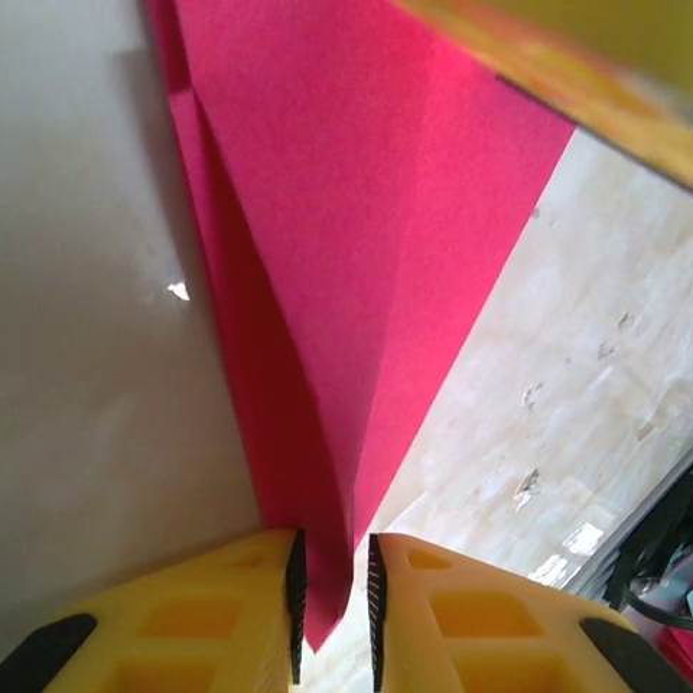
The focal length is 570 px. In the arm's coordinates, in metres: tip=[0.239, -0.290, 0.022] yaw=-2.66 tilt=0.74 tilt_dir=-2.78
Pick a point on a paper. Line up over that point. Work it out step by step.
Paper: at (367, 173)
Where the gripper would land: (331, 552)
Offset right in the picture ≈ 0.009 m
Offset up in the picture ≈ 0.060 m
Picture right, in the arm's axes = (cos(yaw), sin(yaw)) = (cos(-2.66), sin(-2.66)) = (-0.886, -0.463)
Picture up, in the arm's axes = (-sin(yaw), cos(yaw)) = (0.463, -0.886)
Move = offset right × picture right + offset up × picture up = 0.009 × (-0.886, -0.463) + 0.060 × (0.463, -0.886) = (0.020, -0.057) m
Target = tip + move = (0.239, -0.290) + (0.020, -0.057) = (0.259, -0.347) m
Length of the move = √(0.020² + (-0.057)²) = 0.060 m
Lined up before moving (within 0.02 m)? 0.060 ≥ 0.02, so no
